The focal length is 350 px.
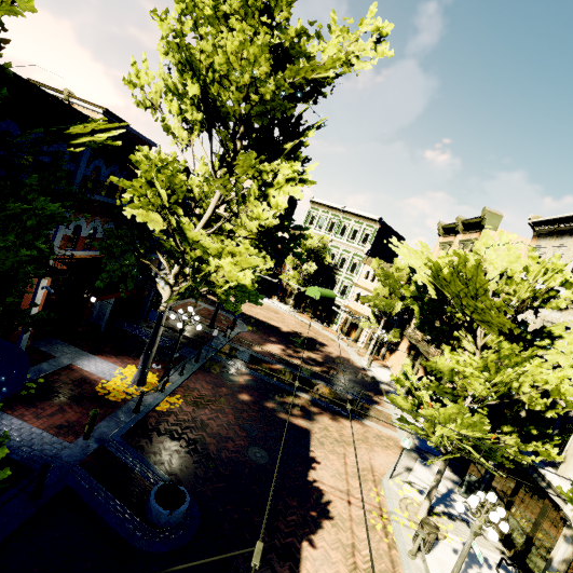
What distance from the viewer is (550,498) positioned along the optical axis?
12.5 metres

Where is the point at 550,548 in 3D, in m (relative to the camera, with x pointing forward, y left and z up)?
(11.89, -8.96, -8.87)

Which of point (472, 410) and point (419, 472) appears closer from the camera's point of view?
point (472, 410)

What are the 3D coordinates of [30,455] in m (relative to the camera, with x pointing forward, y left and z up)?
(9.59, 6.92, -4.57)

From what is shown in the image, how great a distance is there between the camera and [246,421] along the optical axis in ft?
51.1

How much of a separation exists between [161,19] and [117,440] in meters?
12.7

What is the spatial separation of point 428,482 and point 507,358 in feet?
28.1

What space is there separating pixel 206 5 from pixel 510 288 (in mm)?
13483

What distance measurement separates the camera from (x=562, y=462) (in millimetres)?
12436

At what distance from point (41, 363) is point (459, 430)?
50.8ft

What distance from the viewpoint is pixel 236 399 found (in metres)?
17.1

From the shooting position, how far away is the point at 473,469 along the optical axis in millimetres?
17220

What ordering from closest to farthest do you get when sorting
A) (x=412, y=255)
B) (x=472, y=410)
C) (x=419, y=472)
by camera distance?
(x=412, y=255), (x=472, y=410), (x=419, y=472)

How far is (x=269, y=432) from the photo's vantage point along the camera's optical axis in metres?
15.4

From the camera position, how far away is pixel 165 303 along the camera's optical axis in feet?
45.1

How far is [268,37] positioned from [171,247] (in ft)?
23.8

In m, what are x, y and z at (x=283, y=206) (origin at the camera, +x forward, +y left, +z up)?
(11.04, 0.11, 2.58)

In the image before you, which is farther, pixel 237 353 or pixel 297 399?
pixel 237 353

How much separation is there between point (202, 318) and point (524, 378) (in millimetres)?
20981

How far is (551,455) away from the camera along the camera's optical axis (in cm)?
1127

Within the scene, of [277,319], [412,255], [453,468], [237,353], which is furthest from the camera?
[277,319]

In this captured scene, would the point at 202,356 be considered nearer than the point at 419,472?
No

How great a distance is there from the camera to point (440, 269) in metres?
10.8
